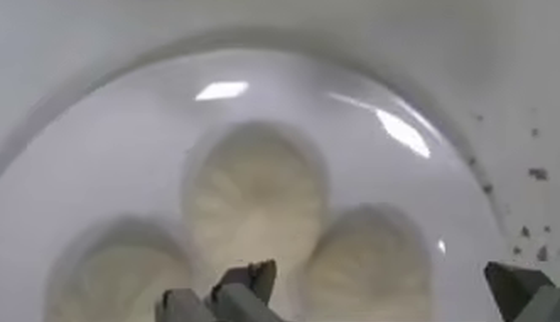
Operator: Looking at this photo, what's the depth of the point at 223,117? Use a full sentence.
Robot: From the viewpoint of this photo, the point at 223,117 is 33.8 cm away.
Operator: Kindly provide the distance between the point at 220,194 and the point at 503,64. Use a full sentence.
Robot: The Euclidean distance from the point at 220,194 to the point at 503,64 measures 21.7 cm.
Operator: What's the spatial distance between the point at 263,56 and the point at 167,196? Use a full sentence.
Robot: The Euclidean distance from the point at 263,56 to the point at 167,196 measures 10.0 cm.
Operator: How do the point at 503,64 and the point at 0,221 compare, which is closer to the camera? Use a full sentence.
Robot: The nearer to the camera, of the point at 503,64 and the point at 0,221, is the point at 0,221.
